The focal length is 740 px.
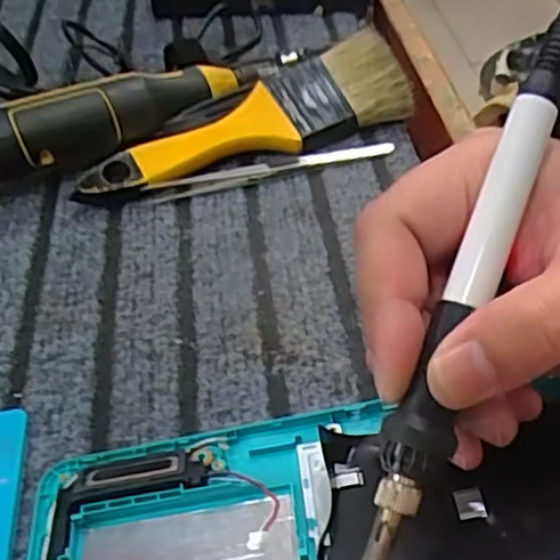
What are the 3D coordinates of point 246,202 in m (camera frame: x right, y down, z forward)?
(-0.014, -0.037, 0.407)

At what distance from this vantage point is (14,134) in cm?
43.1

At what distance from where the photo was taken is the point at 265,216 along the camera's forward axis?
1.303 feet

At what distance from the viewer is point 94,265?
385 millimetres

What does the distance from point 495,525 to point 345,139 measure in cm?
25.9

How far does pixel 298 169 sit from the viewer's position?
1.381ft

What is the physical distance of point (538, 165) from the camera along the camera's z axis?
214 mm

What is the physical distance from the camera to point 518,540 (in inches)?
8.78

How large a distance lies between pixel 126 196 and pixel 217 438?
0.595 feet

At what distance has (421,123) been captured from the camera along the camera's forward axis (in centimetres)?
43.9

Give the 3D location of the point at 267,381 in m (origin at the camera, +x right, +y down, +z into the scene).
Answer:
(-0.004, 0.042, 0.303)

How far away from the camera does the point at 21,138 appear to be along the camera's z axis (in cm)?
43.3

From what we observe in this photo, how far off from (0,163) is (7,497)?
0.210 metres

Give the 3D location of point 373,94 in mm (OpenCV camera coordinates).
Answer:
(56, -101, 439)

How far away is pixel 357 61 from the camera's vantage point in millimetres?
448
